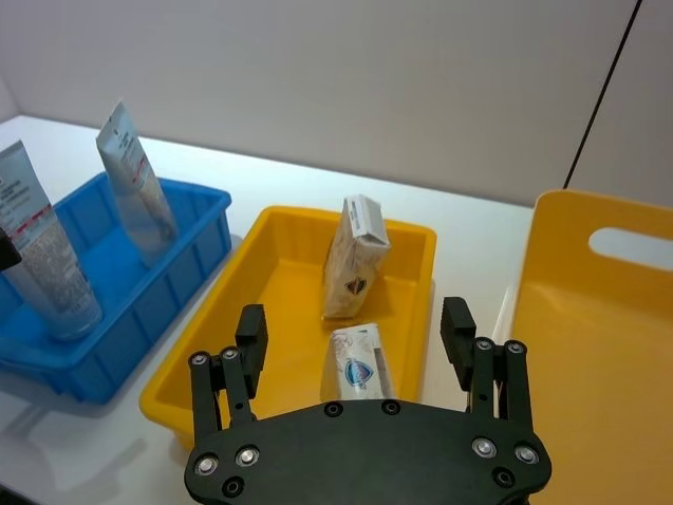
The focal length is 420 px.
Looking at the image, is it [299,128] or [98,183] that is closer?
[98,183]

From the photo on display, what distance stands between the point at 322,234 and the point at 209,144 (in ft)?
1.108

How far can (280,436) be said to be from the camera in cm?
11.1

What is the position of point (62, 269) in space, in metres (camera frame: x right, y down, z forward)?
(-0.234, 0.015, 0.352)

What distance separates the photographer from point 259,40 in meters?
0.532

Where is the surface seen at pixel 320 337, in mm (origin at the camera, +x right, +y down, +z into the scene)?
(-15, 81, 398)

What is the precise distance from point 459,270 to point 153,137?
0.541 meters

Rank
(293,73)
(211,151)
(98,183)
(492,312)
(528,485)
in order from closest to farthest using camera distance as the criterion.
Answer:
(528,485) < (492,312) < (98,183) < (293,73) < (211,151)

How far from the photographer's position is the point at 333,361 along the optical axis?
0.262 metres

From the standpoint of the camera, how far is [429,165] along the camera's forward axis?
1.891 feet

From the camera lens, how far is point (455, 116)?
519mm

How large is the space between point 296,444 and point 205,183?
535mm

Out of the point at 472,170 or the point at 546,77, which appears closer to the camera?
the point at 546,77

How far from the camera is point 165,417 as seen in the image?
26.6 cm

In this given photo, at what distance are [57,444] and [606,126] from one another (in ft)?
2.035

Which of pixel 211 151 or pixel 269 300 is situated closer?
pixel 269 300

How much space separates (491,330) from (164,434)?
310mm

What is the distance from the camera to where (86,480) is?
0.305 metres

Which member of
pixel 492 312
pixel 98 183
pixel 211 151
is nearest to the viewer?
pixel 492 312

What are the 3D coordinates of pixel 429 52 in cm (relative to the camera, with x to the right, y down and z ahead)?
(10.8, -23.3, 47.8)

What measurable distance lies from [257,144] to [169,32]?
188 mm

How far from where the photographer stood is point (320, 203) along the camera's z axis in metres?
0.558

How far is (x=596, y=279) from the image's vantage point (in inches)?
16.17
